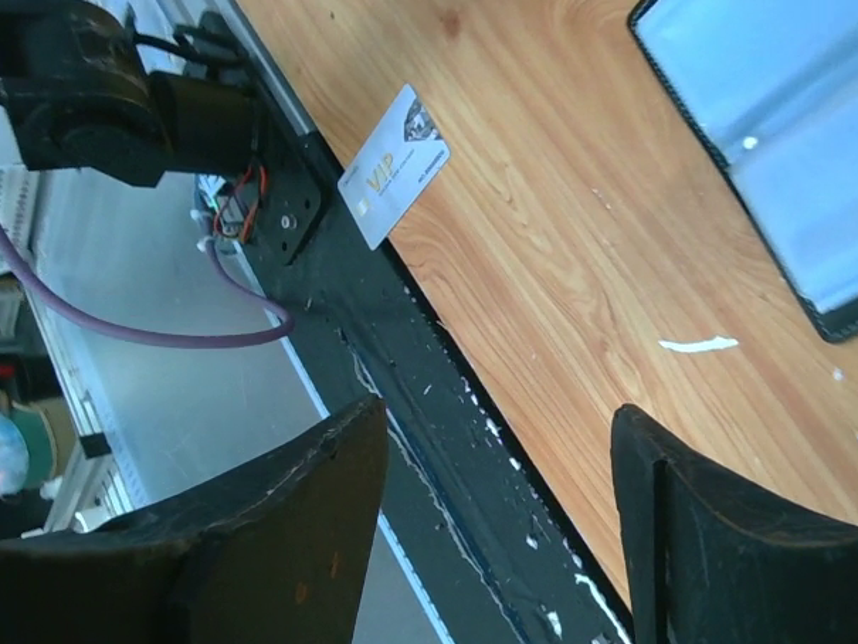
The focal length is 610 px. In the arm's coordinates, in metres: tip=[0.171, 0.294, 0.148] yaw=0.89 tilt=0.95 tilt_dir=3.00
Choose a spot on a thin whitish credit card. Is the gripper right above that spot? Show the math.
Thin whitish credit card: at (404, 155)
Spot straight below the gripper: (697, 352)
Error right in the image ≈ -0.174 m
Error up in the image ≈ 0.102 m
Image right, in the arm's axes = (cos(yaw), sin(yaw)) = (cos(0.89), sin(0.89)) = (0.629, 0.777)
Image up, in the arm's axes = (-sin(yaw), cos(yaw)) = (-0.777, 0.629)
Move = error right * image right + error up * image up = -0.174 * (0.629, 0.777) + 0.102 * (-0.777, 0.629) = (-0.189, -0.071) m
New position = tip + move = (0.171, 0.294) + (-0.189, -0.071) = (-0.018, 0.223) m
Distance to move = sqrt((-0.189)^2 + (-0.071)^2) = 0.202 m
Lined up (within 0.02 m)? 0.202 >= 0.02, so no
